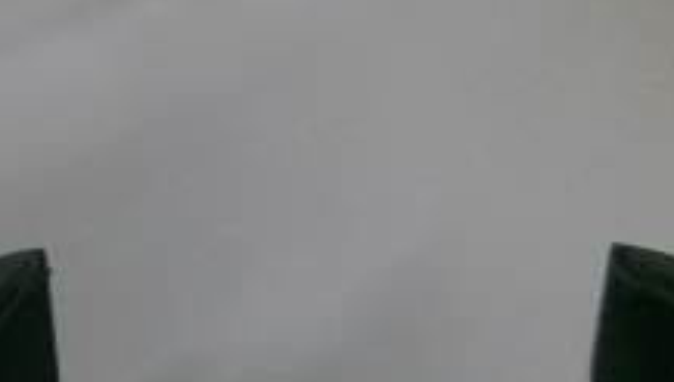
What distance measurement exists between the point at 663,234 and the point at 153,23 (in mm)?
145

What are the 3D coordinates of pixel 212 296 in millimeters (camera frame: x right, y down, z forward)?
(-27, 23, 141)

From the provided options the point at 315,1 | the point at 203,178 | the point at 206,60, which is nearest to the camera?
the point at 203,178

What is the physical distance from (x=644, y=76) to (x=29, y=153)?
0.565 ft

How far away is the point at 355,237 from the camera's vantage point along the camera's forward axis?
157 mm

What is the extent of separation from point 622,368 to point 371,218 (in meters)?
0.076

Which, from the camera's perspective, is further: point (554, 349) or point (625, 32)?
point (625, 32)

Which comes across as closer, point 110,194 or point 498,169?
point 110,194

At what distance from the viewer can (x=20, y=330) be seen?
7.6cm

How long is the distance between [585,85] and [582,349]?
85mm

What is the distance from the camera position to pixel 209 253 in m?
0.147

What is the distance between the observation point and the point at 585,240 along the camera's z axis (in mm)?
167

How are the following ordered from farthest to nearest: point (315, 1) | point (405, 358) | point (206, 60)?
point (315, 1) > point (206, 60) > point (405, 358)

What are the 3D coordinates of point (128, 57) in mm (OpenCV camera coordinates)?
(-57, -36, 182)

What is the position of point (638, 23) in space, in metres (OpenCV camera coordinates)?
(0.092, -0.051, 0.225)

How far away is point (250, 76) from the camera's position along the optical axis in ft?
0.605

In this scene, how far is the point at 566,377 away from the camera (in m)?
0.143

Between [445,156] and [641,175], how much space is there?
0.051m

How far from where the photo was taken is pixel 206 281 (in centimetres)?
14.3

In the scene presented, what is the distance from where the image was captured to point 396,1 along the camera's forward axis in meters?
0.214

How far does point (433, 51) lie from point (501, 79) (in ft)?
0.068

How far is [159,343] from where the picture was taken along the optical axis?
0.433ft

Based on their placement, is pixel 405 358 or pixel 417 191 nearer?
pixel 405 358
